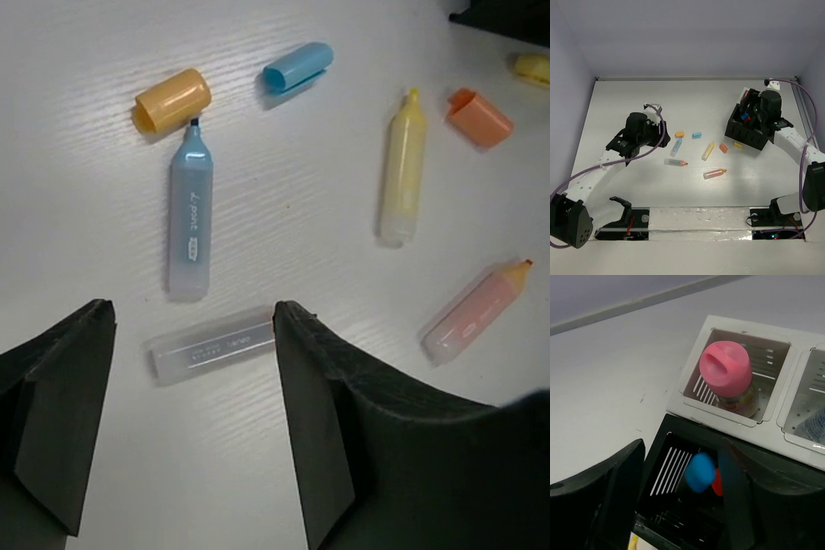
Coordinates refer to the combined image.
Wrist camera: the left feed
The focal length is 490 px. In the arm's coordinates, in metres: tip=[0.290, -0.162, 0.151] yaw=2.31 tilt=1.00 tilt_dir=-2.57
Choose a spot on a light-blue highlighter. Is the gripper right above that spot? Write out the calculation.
Light-blue highlighter: pixel (191, 218)
Spot straight below the gripper: (140, 304)
Offset right in the image ~ 0.028 m
Offset up in the image ~ 0.049 m
Image right, in the arm's axes = (cos(yaw), sin(yaw)) = (cos(2.31), sin(2.31)) = (-0.674, 0.739)
Image up, in the arm's axes = (-sin(yaw), cos(yaw)) = (-0.739, -0.674)
Move = offset right * image right + offset up * image up = 0.028 * (-0.674, 0.739) + 0.049 * (-0.739, -0.674) = (-0.055, -0.012) m
Target = tip + move = (0.290, -0.162) + (-0.055, -0.012) = (0.235, -0.174) m
Distance to move = sqrt((-0.055)**2 + (-0.012)**2) = 0.056 m
Lined up (within 0.02 m)? 0.056 >= 0.02, so no
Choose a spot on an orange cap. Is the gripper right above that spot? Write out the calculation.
Orange cap: pixel (172, 101)
Spot straight below the gripper: (140, 304)
Offset right in the image ~ 0.014 m
Offset up in the image ~ 0.112 m
Image right, in the arm's axes = (cos(yaw), sin(yaw)) = (cos(2.31), sin(2.31)) = (-0.674, 0.739)
Image up, in the arm's axes = (-sin(yaw), cos(yaw)) = (-0.739, -0.674)
Move = offset right * image right + offset up * image up = 0.014 * (-0.674, 0.739) + 0.112 * (-0.739, -0.674) = (-0.092, -0.065) m
Target = tip + move = (0.290, -0.162) + (-0.092, -0.065) = (0.198, -0.227) m
Distance to move = sqrt((-0.092)**2 + (-0.065)**2) = 0.113 m
Lined up (within 0.02 m)? 0.113 >= 0.02, so no
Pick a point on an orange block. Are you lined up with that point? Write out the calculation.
Orange block: pixel (480, 120)
Spot straight below the gripper: (140, 304)
Offset right in the image ~ 0.228 m
Offset up in the image ~ 0.124 m
Image right, in the arm's axes = (cos(yaw), sin(yaw)) = (cos(2.31), sin(2.31)) = (-0.674, 0.739)
Image up, in the arm's axes = (-sin(yaw), cos(yaw)) = (-0.739, -0.674)
Move = offset right * image right + offset up * image up = 0.228 * (-0.674, 0.739) + 0.124 * (-0.739, -0.674) = (-0.245, 0.085) m
Target = tip + move = (0.290, -0.162) + (-0.245, 0.085) = (0.045, -0.077) m
Distance to move = sqrt((-0.245)**2 + 0.085**2) = 0.259 m
Lined up (within 0.02 m)? 0.259 >= 0.02, so no
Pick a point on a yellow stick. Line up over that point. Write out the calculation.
Yellow stick: pixel (403, 173)
Spot straight below the gripper: (140, 304)
Offset right in the image ~ 0.170 m
Offset up in the image ~ 0.084 m
Image right, in the arm's axes = (cos(yaw), sin(yaw)) = (cos(2.31), sin(2.31)) = (-0.674, 0.739)
Image up, in the arm's axes = (-sin(yaw), cos(yaw)) = (-0.739, -0.674)
Move = offset right * image right + offset up * image up = 0.170 * (-0.674, 0.739) + 0.084 * (-0.739, -0.674) = (-0.177, 0.069) m
Target = tip + move = (0.290, -0.162) + (-0.177, 0.069) = (0.113, -0.093) m
Distance to move = sqrt((-0.177)**2 + 0.069**2) = 0.190 m
Lined up before the move (within 0.02 m)? 0.190 >= 0.02, so no
